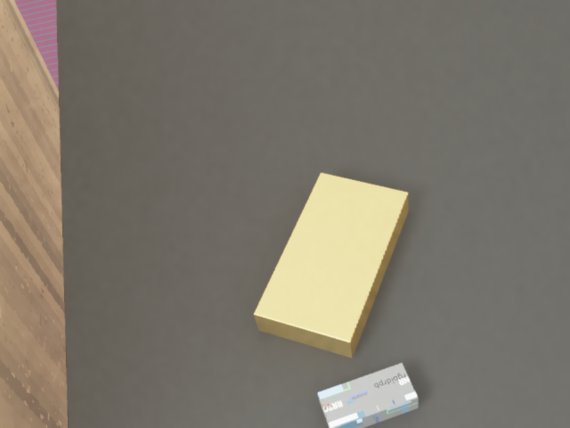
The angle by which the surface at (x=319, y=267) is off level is 0 degrees.
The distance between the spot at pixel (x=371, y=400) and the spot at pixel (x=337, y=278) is 160 millimeters.
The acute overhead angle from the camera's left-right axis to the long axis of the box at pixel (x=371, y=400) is 17 degrees.
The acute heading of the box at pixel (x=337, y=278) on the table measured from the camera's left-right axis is 68 degrees.
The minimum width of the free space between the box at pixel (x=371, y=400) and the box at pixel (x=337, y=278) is 40 millimeters.
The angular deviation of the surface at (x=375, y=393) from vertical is 90 degrees.
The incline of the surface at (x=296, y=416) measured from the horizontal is 0 degrees.
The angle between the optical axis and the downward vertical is 38 degrees.
